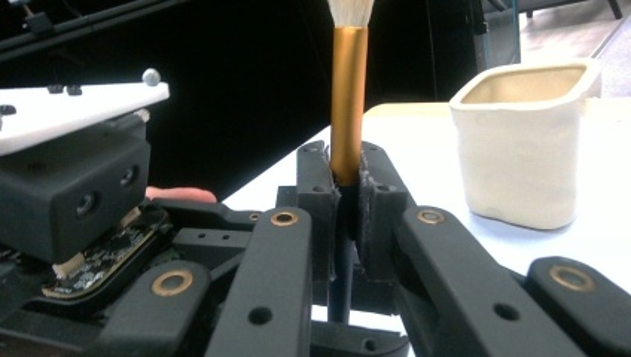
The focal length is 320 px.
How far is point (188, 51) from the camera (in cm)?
100.5
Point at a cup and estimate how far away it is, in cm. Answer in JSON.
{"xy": [518, 107], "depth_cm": 20.6}
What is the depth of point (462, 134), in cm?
24.5
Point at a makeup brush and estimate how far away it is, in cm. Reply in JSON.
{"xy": [348, 134], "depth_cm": 9.7}
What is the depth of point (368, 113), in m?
0.64
